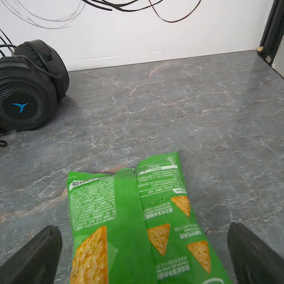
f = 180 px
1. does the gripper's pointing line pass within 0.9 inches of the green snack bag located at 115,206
no
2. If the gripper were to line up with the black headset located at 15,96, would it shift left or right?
left
